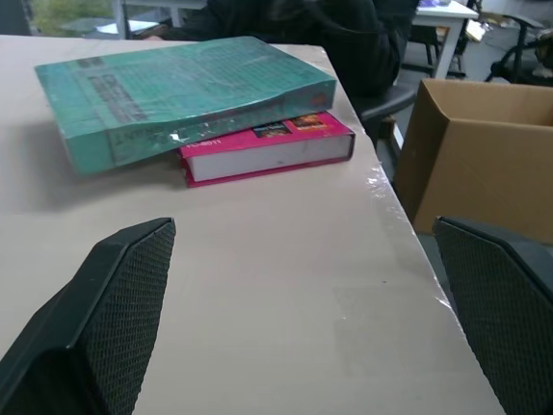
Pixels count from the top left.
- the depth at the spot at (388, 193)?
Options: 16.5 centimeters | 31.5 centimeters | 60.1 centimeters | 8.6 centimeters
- 31.5 centimeters
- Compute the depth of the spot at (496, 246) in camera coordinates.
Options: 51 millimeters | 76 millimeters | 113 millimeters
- 76 millimeters
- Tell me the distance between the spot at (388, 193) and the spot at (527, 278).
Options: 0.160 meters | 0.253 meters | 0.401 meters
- 0.253 meters
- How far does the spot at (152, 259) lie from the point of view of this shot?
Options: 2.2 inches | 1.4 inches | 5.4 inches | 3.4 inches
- 3.4 inches
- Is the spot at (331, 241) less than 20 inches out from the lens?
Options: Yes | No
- Yes
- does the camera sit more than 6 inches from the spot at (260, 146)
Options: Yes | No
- Yes
